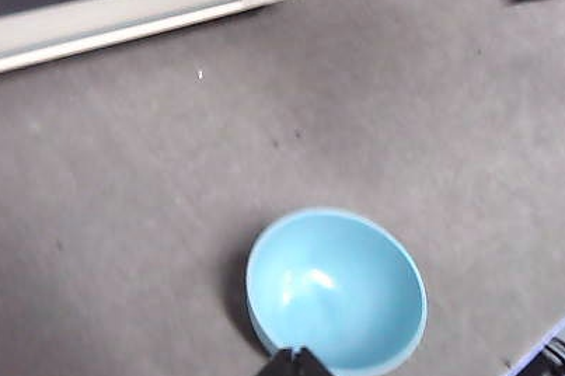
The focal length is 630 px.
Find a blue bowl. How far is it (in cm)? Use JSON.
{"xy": [334, 288], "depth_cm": 45.7}
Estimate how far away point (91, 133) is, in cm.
48.4
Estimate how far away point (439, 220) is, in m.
0.530
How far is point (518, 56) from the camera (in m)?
0.669
